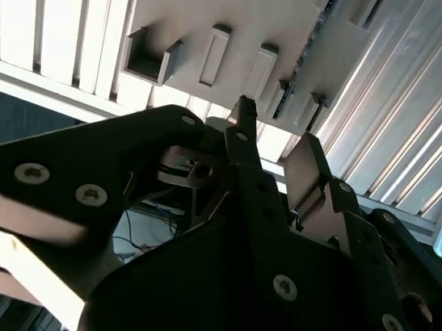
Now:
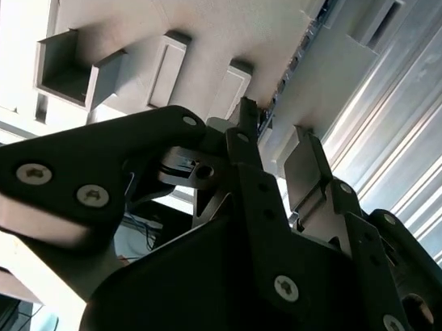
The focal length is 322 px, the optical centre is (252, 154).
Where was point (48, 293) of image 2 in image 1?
on the gripper
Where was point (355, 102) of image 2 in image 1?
[356, 73]
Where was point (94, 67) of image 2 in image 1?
[166, 52]
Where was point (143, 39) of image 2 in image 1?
[195, 32]
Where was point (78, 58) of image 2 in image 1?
[147, 49]
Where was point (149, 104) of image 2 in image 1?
[200, 81]
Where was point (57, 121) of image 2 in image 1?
[126, 100]
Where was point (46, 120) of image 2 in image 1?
[117, 100]
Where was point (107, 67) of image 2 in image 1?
[173, 53]
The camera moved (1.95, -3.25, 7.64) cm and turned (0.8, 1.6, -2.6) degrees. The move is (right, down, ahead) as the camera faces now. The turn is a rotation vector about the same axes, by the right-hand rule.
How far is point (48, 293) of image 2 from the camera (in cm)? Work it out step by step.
In image 1: it moves with the camera, so can't triangulate
Estimated depth ≈ 6.7 cm
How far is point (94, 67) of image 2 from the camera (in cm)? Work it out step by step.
In image 1: (166, 52)
Lens distortion: small
Without the rotation = (166, 52) rotated by (-0.8, -1.6, 2.6) degrees = (161, 52)
Disparity in x = 161 - 94 = 67 px
Pixels from centre = 161 - 252 = -91 px
Depth = (focal length · move right - pixels from centre · move ahead) / disparity = (322 · 1.95 - (-91) · 7.64) / 67 = (627.9 - (-695.24)) / 67 = 1323.14 / 67 = 19.7 cm
